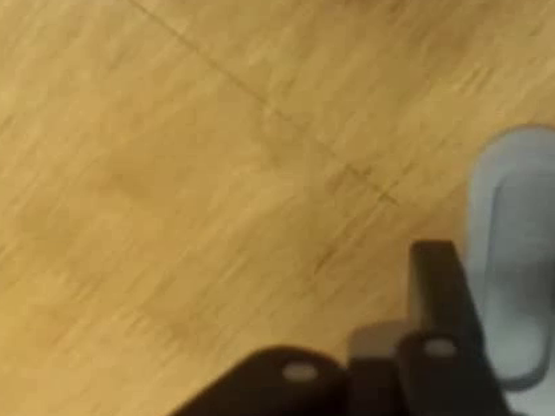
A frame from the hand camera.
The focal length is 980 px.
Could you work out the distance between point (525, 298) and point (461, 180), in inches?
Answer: 2.1 in
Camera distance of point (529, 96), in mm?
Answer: 197 mm
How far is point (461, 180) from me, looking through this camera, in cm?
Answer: 20.9 cm
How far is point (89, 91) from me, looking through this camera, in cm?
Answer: 20.9 cm
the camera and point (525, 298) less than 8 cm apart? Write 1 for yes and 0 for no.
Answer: 0
